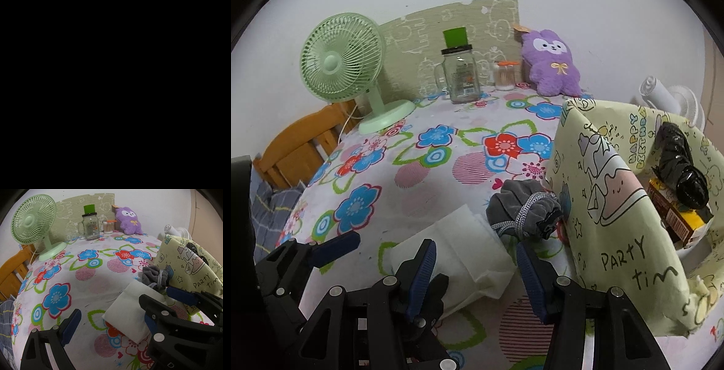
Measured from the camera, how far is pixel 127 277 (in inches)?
7.44

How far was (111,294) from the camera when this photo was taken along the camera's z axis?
16.2cm

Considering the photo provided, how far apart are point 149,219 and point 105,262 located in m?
0.63

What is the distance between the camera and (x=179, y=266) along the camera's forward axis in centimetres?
12.1

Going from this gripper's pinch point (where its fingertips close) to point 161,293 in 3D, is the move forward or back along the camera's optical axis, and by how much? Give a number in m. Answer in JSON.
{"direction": "forward", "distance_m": 0.025}

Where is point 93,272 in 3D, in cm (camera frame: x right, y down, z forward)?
(-4.5, -3.3, 20.6)

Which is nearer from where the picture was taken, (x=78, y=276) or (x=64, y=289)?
(x=64, y=289)

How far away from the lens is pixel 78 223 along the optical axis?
380mm

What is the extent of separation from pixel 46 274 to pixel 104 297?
0.737 ft

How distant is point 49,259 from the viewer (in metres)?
0.29

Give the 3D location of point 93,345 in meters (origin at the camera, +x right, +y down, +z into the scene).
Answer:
(-0.028, 0.088, 0.104)

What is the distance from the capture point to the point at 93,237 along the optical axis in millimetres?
358

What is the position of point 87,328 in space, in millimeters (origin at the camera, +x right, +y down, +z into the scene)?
(-40, 68, 121)

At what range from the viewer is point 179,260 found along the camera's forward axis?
0.379ft

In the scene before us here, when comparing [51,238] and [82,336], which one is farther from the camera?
[51,238]

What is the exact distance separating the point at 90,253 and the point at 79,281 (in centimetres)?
13.4

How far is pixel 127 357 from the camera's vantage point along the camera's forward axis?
9.0cm

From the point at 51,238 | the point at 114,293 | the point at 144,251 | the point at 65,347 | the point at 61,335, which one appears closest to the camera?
the point at 61,335

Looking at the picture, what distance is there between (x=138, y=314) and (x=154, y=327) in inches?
1.88

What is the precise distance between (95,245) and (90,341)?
12.69 inches

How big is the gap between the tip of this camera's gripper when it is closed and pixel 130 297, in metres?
0.03

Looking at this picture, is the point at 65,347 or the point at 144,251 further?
the point at 144,251

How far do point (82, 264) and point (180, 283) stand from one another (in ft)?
0.81

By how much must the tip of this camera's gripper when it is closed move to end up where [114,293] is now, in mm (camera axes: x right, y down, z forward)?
(5, -21, 34)

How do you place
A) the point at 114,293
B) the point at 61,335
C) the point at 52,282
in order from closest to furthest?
the point at 61,335 → the point at 114,293 → the point at 52,282

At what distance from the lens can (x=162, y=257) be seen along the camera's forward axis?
15.6 cm

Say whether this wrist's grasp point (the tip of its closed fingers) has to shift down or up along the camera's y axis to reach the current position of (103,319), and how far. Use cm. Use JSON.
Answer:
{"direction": "down", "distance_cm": 1.9}
